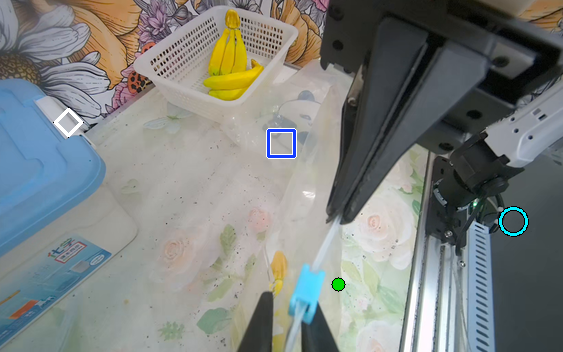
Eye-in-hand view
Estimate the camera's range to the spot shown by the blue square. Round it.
roughly 54 cm
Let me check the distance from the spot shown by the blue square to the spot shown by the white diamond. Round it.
roughly 36 cm
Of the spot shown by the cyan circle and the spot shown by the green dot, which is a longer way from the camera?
the spot shown by the cyan circle
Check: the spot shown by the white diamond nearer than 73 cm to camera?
yes
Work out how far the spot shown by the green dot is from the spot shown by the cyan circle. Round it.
roughly 40 cm
